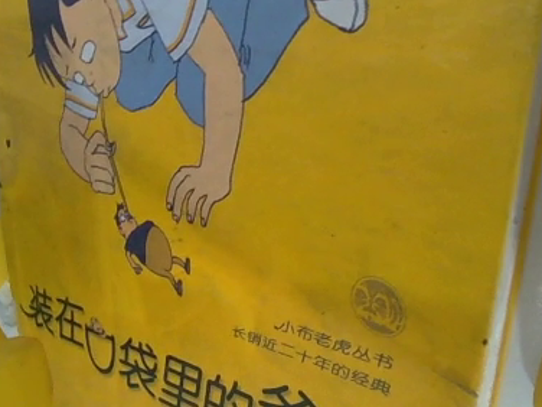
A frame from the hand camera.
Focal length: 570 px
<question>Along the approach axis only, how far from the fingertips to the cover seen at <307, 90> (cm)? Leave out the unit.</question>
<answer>1.7</answer>
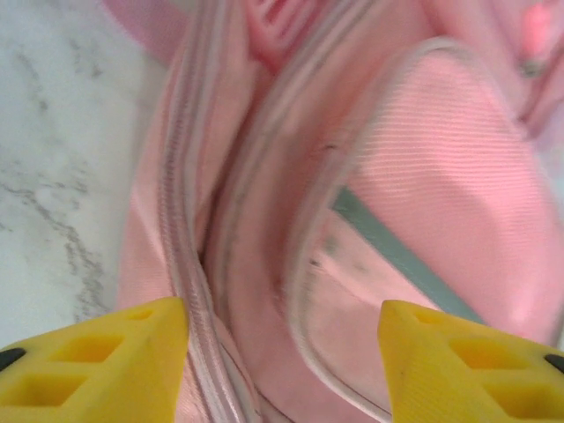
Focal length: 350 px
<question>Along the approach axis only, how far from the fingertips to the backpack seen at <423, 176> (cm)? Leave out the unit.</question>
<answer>7.7</answer>
